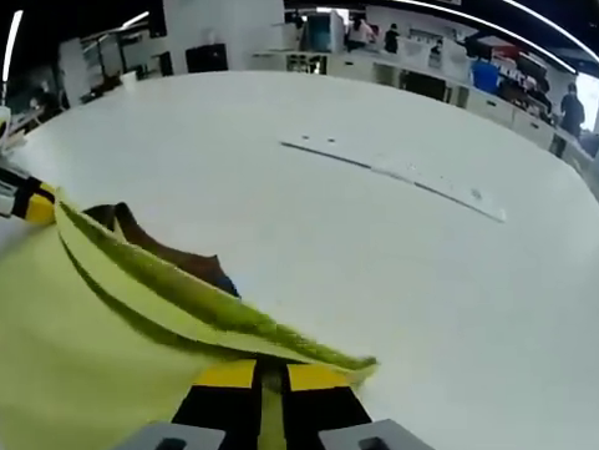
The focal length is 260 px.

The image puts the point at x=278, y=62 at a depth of 248 cm.
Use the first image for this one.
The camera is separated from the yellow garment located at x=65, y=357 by 10 cm.
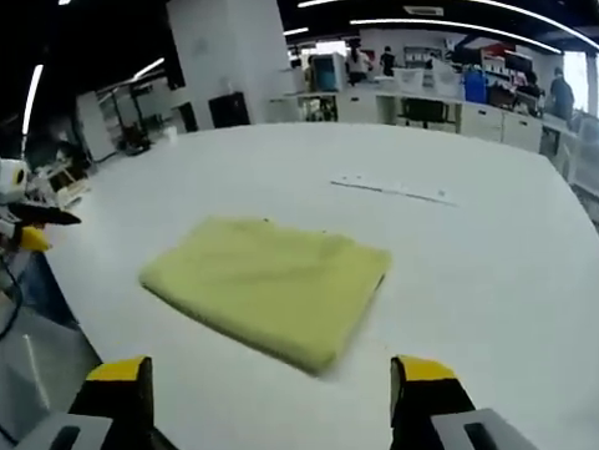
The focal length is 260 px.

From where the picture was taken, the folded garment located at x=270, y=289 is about 35 cm away.
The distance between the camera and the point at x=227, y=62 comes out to 256 cm.
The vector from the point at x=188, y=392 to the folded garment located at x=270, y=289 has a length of 17 cm.
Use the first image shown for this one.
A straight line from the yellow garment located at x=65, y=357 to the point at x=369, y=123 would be 48 cm long.
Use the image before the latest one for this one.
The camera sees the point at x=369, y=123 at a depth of 41 cm.
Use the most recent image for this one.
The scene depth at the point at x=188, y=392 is 23 cm.
